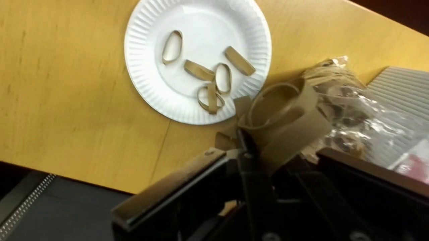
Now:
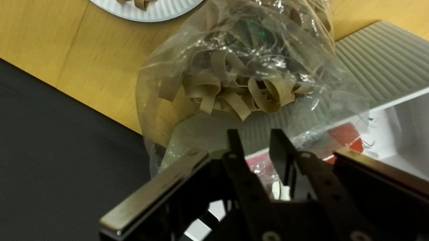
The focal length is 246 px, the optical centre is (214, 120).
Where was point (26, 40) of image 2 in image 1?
[123, 164]
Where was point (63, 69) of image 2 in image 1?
[152, 177]
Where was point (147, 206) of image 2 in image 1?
on the gripper
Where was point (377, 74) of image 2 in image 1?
[414, 107]
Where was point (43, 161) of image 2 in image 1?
out of view
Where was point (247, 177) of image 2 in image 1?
on the gripper
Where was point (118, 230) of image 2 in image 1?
on the gripper
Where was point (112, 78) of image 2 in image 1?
hidden
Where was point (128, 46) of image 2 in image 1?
[203, 143]
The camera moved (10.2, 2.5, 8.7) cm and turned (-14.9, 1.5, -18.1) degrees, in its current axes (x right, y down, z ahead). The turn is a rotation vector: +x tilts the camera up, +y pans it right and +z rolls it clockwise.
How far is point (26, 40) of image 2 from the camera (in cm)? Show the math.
Match in image 1: (123, 164)
Lens distortion: small
Without the rotation = (123, 164) rotated by (14.9, -1.5, 18.1) degrees = (116, 69)
Parallax in x = 116 - 26 = 90 px
Pixels from centre = 116 - 214 = -98 px
Depth = (focal length × move right - pixels from centre × move ahead) / parallax = (246 × 10.2 - (-98) × 8.7) / 90 = (2509.2 - (-852.6)) / 90 = 3361.8 / 90 = 37.4 cm
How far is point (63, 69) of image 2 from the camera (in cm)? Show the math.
Match in image 1: (152, 177)
Lens distortion: small
Without the rotation = (152, 177) rotated by (14.9, -1.5, 18.1) degrees = (142, 90)
Parallax in x = 142 - 63 = 79 px
Pixels from centre = 142 - 214 = -72 px
Depth = (focal length × move right - pixels from centre × move ahead) / parallax = (246 × 10.2 - (-72) × 8.7) / 79 = (2509.2 - (-626.4)) / 79 = 3135.6 / 79 = 39.7 cm
